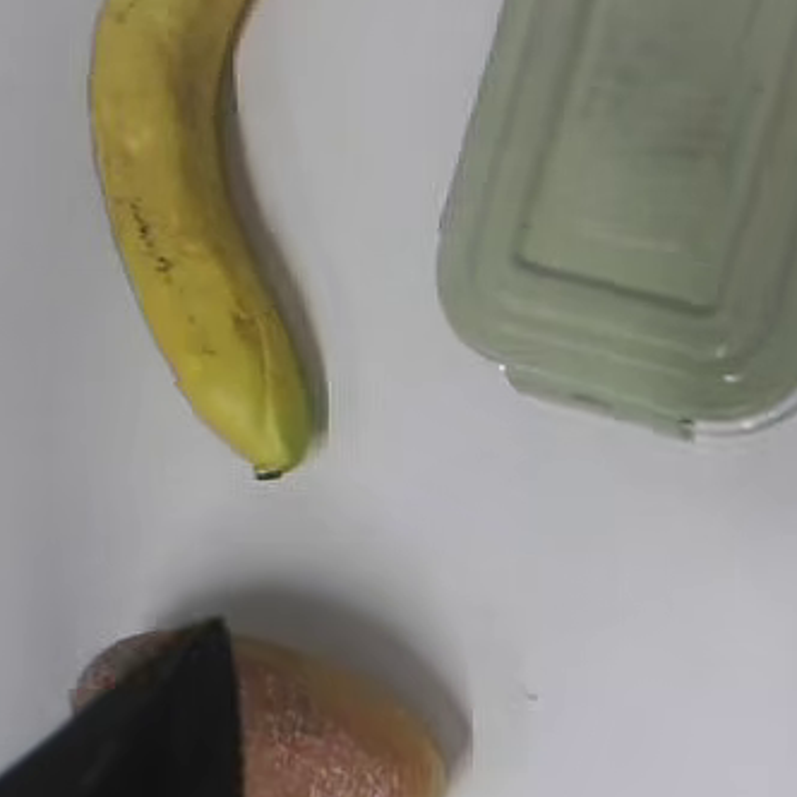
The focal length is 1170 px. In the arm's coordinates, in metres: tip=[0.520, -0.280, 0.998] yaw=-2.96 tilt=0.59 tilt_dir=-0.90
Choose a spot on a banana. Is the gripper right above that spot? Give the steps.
Banana: at (190, 210)
Spot straight below the gripper: (753, 609)
Gap right in the picture ≈ -0.163 m
Gap up in the picture ≈ 0.120 m
Picture right, in the arm's axes = (cos(yaw), sin(yaw)) = (cos(-2.96), sin(-2.96)) = (-0.984, -0.181)
Picture up, in the arm's axes = (-sin(yaw), cos(yaw)) = (0.181, -0.984)
Move = gap right × picture right + gap up × picture up = -0.163 × (-0.984, -0.181) + 0.120 × (0.181, -0.984) = (0.182, -0.089) m
New position = tip + move = (0.520, -0.280) + (0.182, -0.089) = (0.702, -0.369) m
Length of the move = √(0.182² + (-0.089)²) = 0.203 m
Lined up (within 0.02 m)? 0.203 ≥ 0.02, so no
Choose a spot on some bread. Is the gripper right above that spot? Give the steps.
Bread: at (334, 771)
Spot straight below the gripper: (753, 609)
Gap right in the picture ≈ -0.103 m
Gap up in the picture ≈ -0.040 m
Picture right, in the arm's axes = (cos(yaw), sin(yaw)) = (cos(-2.96), sin(-2.96)) = (-0.984, -0.181)
Picture up, in the arm's axes = (-sin(yaw), cos(yaw)) = (0.181, -0.984)
Move = gap right × picture right + gap up × picture up = -0.103 × (-0.984, -0.181) + (-0.040) × (0.181, -0.984) = (0.094, 0.058) m
New position = tip + move = (0.520, -0.280) + (0.094, 0.058) = (0.614, -0.222) m
Length of the move = √(0.094² + 0.058²) = 0.110 m
Lined up (within 0.02 m)? 0.110 ≥ 0.02, so no
